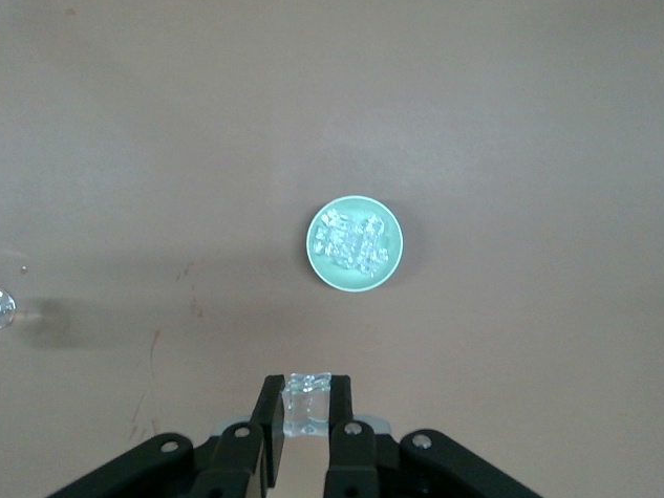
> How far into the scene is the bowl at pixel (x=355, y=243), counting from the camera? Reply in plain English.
Around 596 millimetres.
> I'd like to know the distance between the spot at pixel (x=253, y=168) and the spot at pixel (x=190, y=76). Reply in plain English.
About 160 millimetres.
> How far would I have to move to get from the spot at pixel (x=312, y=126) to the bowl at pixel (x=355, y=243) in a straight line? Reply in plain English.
Looks like 184 millimetres.
